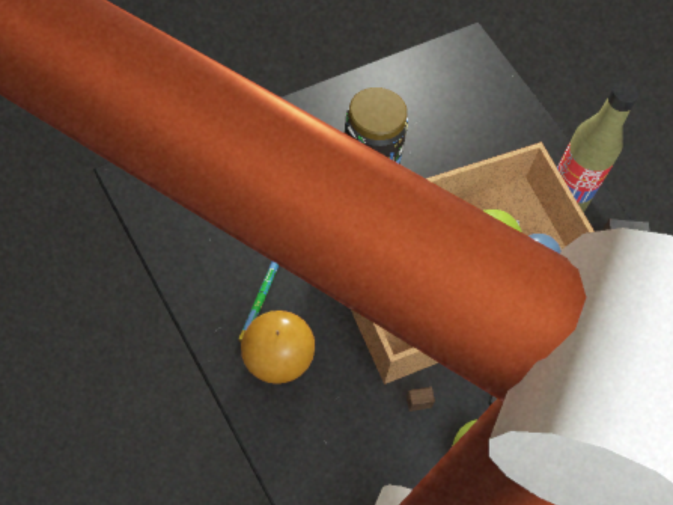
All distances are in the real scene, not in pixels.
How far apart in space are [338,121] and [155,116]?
30.96 inches

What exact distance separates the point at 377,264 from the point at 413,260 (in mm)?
15

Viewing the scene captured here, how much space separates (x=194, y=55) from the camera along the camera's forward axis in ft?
1.26

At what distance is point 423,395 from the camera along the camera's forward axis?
93.8 cm

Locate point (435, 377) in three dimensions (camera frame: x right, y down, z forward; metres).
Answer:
(0.117, 0.147, 0.977)

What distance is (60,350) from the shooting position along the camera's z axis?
177.0 centimetres

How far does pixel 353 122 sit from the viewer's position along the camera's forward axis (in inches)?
37.84

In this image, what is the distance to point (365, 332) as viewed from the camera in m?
0.98

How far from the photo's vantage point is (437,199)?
0.34 m

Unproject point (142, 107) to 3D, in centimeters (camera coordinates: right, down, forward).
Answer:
(-8.1, -6.1, 36.8)

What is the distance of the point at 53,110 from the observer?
395 mm

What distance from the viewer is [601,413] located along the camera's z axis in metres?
0.28
